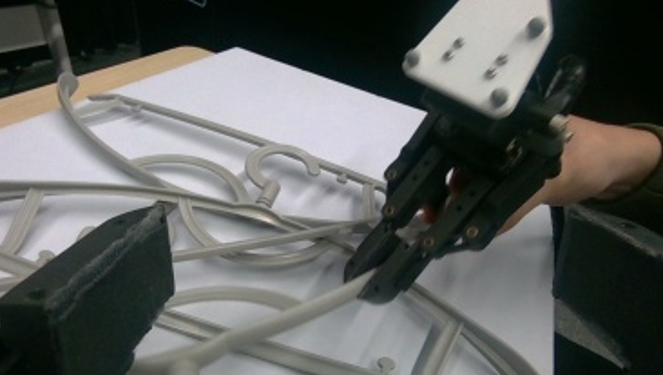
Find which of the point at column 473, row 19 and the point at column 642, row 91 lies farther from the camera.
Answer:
That's the point at column 642, row 91.
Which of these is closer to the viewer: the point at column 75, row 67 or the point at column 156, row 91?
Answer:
Pretty sure it's the point at column 156, row 91.
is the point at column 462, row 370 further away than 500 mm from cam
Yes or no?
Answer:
no
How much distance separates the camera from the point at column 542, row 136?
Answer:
It's roughly 189 mm from the lens.
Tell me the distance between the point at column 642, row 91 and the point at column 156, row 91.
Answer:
About 868 mm, straight-line.
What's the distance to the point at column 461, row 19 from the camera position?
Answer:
I'd say 177 mm.
